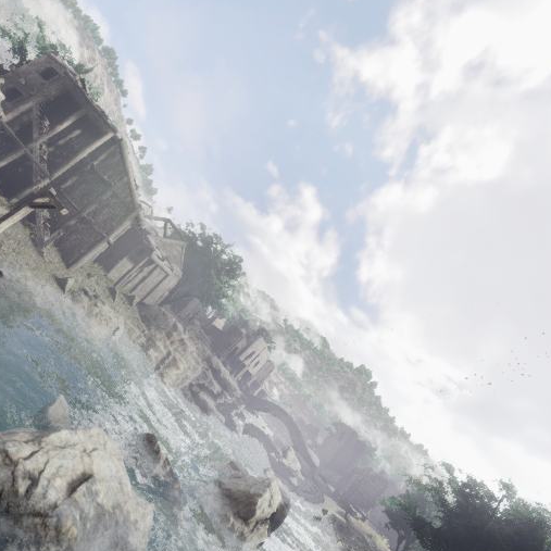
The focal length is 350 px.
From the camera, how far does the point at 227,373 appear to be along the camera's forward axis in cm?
4749

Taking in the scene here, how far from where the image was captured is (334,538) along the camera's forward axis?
32.9 m

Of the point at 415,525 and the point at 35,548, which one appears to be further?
the point at 415,525

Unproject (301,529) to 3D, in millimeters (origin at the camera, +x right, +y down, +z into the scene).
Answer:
(1846, 19832, 29255)

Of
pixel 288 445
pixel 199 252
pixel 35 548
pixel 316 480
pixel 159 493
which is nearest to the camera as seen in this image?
pixel 35 548

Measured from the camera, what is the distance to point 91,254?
24.7 m

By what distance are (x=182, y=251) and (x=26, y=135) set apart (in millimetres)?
19275

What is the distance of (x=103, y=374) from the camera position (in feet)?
66.3

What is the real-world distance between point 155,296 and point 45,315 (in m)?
22.9

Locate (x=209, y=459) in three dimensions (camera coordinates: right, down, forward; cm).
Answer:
(-460, 1222, 2413)

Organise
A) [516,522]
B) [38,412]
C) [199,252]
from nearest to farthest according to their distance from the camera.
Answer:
[38,412] < [516,522] < [199,252]

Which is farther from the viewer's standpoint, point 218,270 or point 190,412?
point 218,270

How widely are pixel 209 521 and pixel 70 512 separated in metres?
9.77

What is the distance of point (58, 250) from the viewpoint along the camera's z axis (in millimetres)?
23833

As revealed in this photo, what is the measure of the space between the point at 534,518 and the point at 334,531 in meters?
16.2

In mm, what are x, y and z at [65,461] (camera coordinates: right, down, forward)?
(-5644, 4918, 9279)

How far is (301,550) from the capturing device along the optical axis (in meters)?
25.1

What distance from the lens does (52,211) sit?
2367 cm

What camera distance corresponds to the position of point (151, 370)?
2949 centimetres

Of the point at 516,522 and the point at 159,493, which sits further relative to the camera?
the point at 516,522

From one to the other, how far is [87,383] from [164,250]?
2180 centimetres

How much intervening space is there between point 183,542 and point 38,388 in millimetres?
8586

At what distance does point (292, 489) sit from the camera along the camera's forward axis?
40567mm
